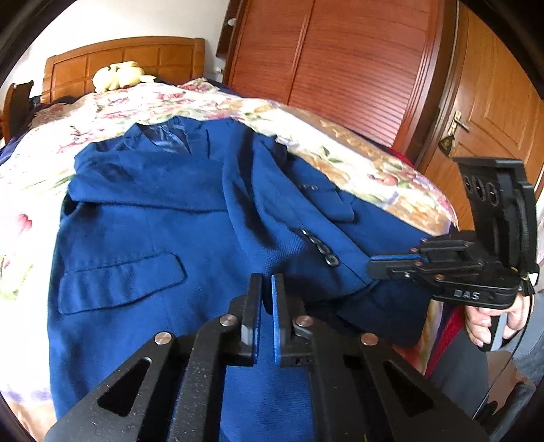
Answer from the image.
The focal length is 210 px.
Q: Range to the spot at pixel (176, 201)?
1) 14cm
2) 23cm
3) 38cm
A: 2
Q: The spot at pixel (417, 117) — depth?
1) 202cm
2) 27cm
3) 53cm
4) 103cm
A: 3
Q: I want to know how far the spot at pixel (376, 244) is from the camera.
1) 36cm
2) 22cm
3) 57cm
4) 91cm
A: 2
